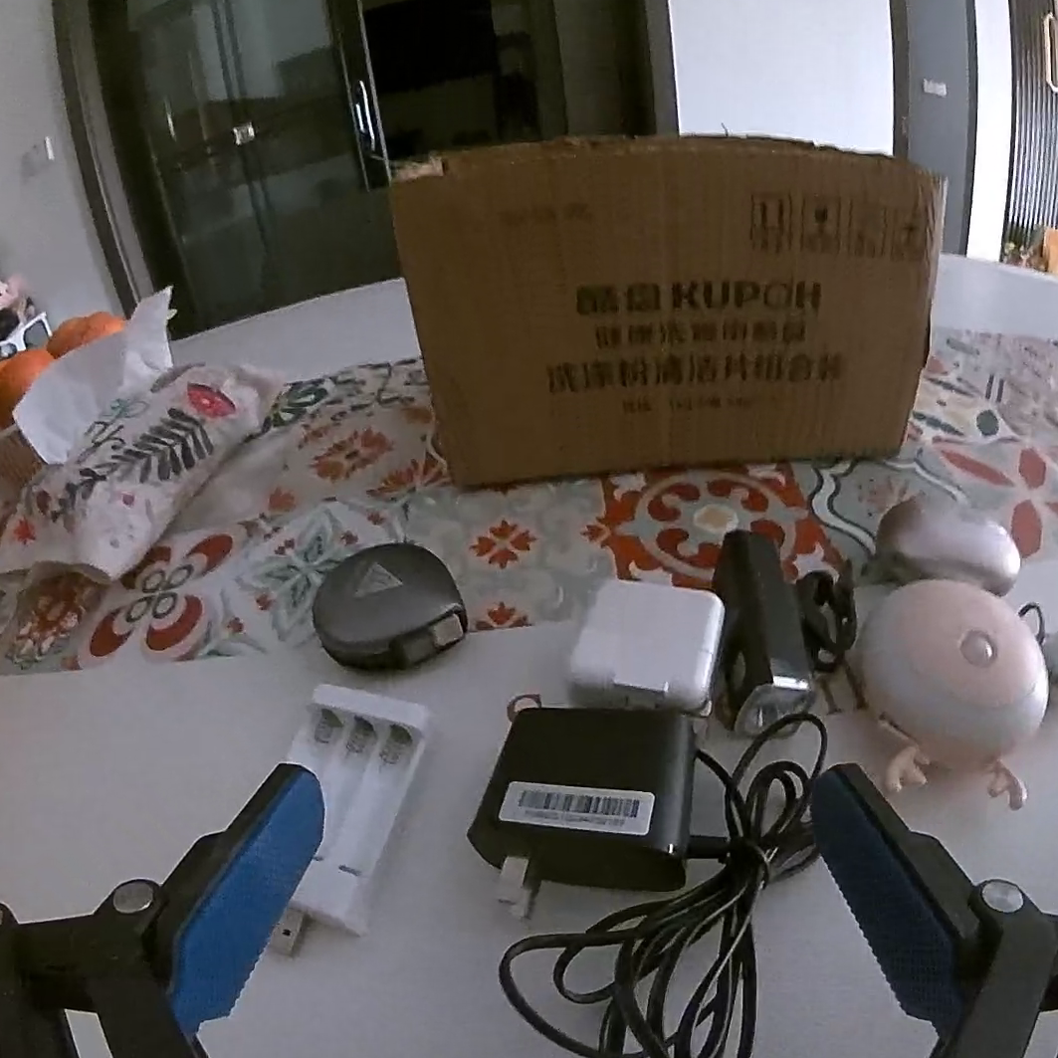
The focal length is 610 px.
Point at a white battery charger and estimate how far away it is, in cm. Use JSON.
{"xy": [648, 642], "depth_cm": 17.7}
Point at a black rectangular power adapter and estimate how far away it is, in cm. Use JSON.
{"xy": [586, 794], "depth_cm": 14.2}
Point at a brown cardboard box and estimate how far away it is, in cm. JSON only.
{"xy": [653, 301], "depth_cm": 22.3}
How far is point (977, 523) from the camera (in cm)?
20.3
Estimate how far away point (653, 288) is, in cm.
21.9
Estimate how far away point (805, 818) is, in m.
0.149
